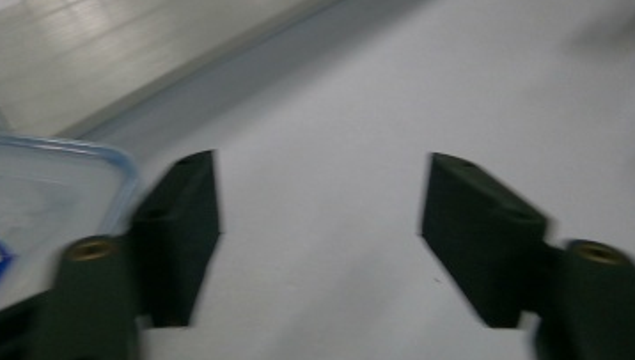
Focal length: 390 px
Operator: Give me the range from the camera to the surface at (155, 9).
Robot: 10.7 inches
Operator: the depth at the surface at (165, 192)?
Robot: 3.3 inches
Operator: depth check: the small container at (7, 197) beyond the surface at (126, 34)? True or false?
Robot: False
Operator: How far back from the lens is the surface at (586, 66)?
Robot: 10.0 inches
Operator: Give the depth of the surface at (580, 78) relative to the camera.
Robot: 9.8 inches
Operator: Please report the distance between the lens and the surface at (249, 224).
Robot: 7.3 inches
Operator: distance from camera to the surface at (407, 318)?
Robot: 6.3 inches
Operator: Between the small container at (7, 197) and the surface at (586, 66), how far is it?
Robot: 13.8 inches
